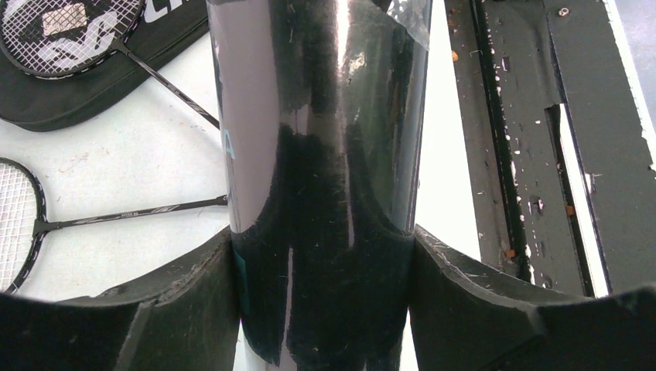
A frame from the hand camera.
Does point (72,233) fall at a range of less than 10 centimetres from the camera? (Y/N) N
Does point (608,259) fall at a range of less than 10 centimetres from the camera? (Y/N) N
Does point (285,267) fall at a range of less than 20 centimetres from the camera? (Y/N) Y
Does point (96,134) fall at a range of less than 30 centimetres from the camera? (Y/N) N
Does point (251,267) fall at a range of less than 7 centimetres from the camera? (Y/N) N
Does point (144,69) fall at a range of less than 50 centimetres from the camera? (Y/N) Y
